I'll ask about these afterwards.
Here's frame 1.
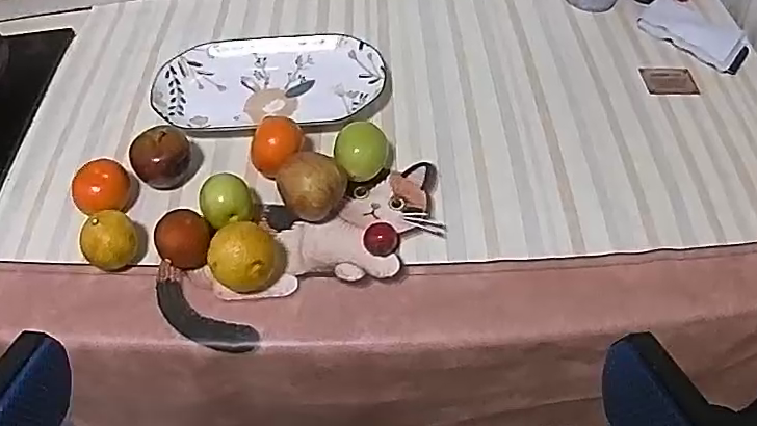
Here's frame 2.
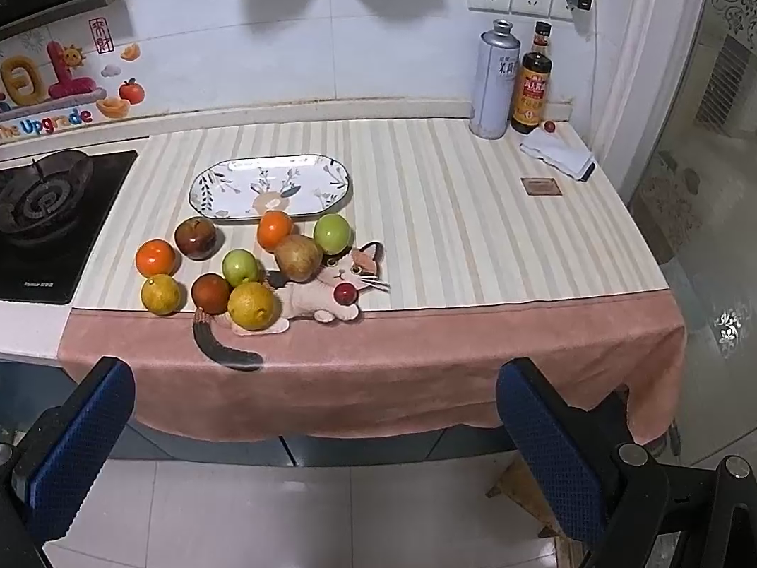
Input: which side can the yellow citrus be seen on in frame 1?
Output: left
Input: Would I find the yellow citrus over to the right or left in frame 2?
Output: left
